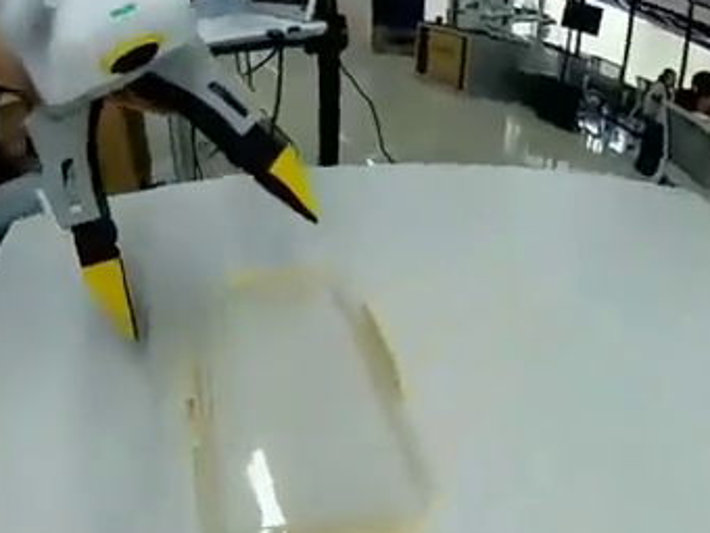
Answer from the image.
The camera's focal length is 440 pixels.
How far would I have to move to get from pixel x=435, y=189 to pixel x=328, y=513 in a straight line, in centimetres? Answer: 36.3
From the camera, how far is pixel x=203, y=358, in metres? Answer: 0.241
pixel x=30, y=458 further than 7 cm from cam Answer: yes
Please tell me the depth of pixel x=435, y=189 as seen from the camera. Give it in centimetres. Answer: 46.6
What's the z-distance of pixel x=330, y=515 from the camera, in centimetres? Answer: 17.3
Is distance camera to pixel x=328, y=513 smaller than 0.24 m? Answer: yes
